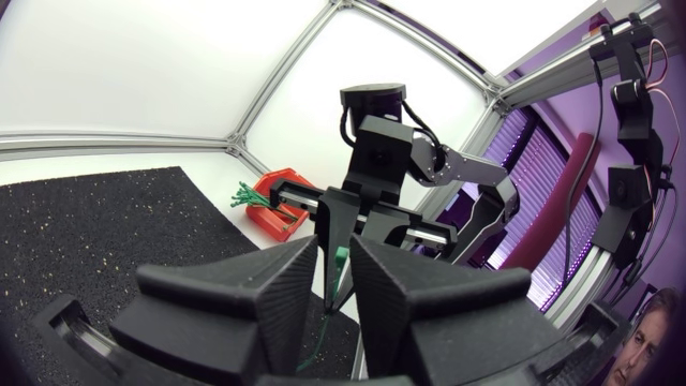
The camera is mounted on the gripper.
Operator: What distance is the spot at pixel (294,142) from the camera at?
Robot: 88.4 cm or so.
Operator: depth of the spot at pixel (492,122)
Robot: Close to 70.0 cm.
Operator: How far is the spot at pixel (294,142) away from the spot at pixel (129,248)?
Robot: ~68.6 cm
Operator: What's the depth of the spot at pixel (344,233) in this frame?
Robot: It's 15.8 cm away.
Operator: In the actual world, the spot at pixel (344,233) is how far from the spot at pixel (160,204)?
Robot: Roughly 41.9 cm in a straight line.
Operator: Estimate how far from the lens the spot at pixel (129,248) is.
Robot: Estimated at 26.0 cm.
